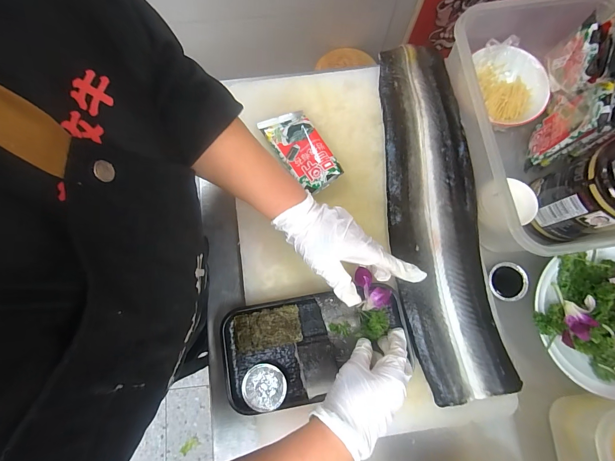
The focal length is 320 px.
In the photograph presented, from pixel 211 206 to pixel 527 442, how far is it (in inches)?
22.00

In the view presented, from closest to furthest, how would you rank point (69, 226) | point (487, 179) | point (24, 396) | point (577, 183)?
1. point (24, 396)
2. point (69, 226)
3. point (577, 183)
4. point (487, 179)

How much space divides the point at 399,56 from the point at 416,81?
0.048 meters

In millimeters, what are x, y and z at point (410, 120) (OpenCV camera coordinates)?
(159, -169, 487)

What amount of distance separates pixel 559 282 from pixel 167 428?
4.122ft

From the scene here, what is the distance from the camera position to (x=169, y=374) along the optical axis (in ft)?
0.814

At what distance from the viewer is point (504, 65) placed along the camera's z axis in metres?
0.499

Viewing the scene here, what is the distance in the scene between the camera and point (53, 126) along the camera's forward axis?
161 millimetres

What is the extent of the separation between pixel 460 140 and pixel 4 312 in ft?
1.683

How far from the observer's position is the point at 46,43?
0.168m

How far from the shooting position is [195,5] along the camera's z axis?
980 mm

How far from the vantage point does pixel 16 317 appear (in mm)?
155

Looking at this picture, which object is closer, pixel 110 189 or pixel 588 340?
pixel 110 189

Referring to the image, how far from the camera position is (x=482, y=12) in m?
0.430

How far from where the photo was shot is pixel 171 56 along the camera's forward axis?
11.17 inches

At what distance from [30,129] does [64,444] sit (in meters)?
0.165

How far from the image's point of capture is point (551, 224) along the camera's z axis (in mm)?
430

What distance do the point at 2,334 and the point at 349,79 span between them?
1.716 ft

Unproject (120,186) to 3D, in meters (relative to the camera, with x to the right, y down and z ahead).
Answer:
(-0.119, -0.028, 0.201)

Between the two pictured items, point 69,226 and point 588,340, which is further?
point 588,340

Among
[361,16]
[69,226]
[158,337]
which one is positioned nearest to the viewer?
[69,226]

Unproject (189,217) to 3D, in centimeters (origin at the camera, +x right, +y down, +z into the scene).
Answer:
(-10.0, -1.1, 26.9)

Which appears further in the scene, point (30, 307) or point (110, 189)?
point (110, 189)
